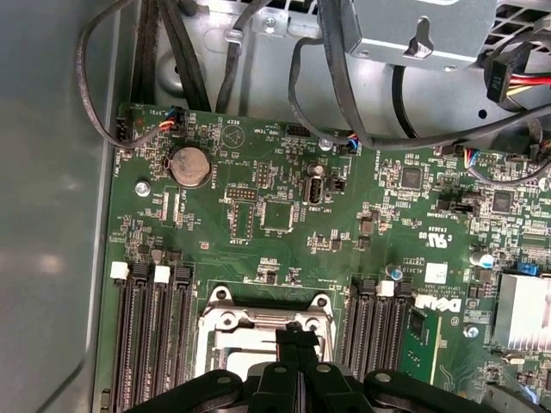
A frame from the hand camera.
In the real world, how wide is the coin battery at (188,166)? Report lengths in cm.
2.0 cm.
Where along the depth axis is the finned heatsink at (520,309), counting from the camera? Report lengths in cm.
19.2 cm.
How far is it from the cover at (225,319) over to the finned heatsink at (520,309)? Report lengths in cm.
16.7 cm.
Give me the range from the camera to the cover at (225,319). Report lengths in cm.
18.0 cm.
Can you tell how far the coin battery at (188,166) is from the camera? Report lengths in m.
0.175 m.
